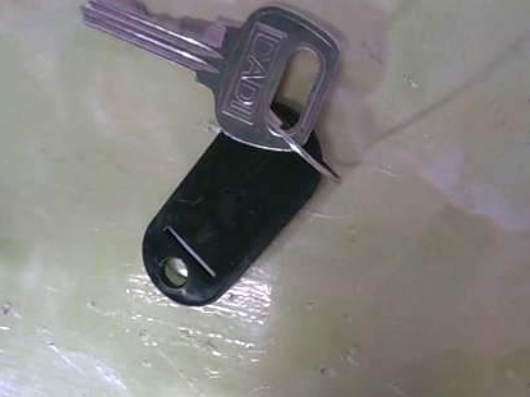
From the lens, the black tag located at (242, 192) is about 9.8 centimetres away.
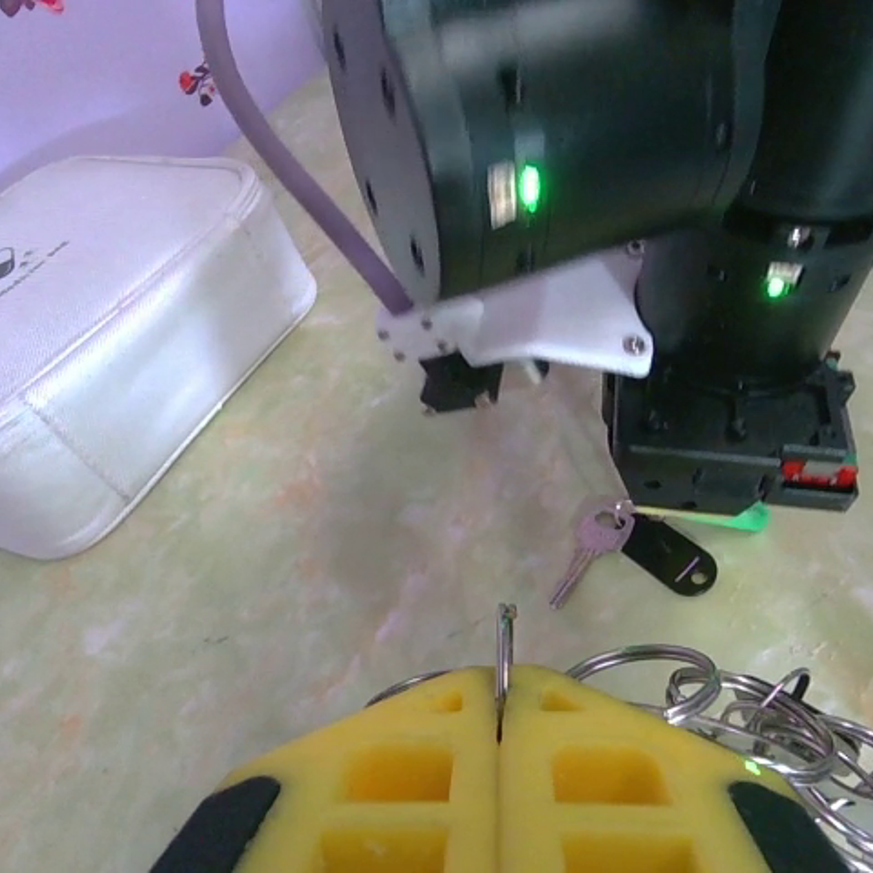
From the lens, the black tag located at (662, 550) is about 30.0 centimetres away.
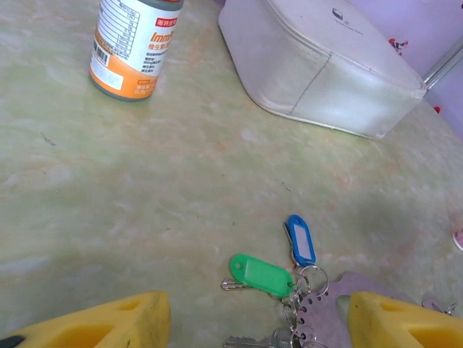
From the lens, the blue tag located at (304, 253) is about 24.6 centimetres away.
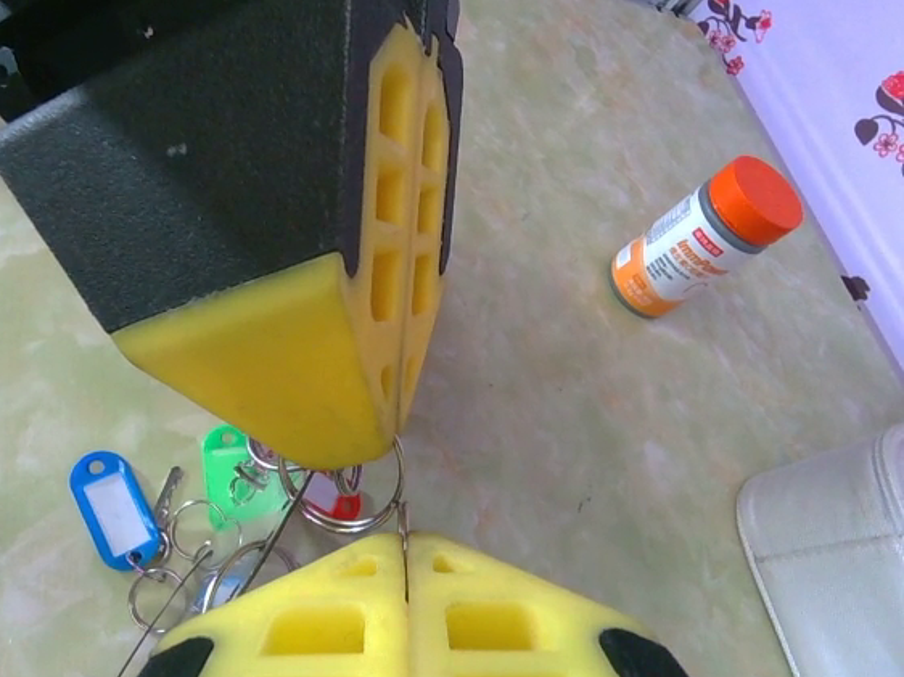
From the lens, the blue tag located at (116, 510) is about 24.0 centimetres away.
